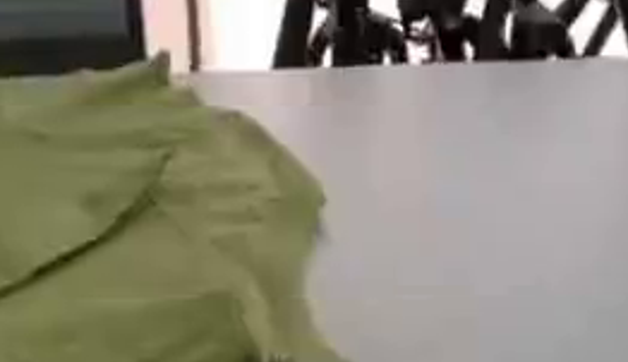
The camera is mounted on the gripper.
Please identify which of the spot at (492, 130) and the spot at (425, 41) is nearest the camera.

It looks like the spot at (492, 130) is nearer.

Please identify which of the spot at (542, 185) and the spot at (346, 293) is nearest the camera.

It looks like the spot at (346, 293) is nearer.

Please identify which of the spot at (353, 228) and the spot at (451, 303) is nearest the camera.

It looks like the spot at (451, 303) is nearer.

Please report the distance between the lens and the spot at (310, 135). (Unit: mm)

I'd say 447 mm.

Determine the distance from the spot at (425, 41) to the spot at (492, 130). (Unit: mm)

It comes to 683 mm.

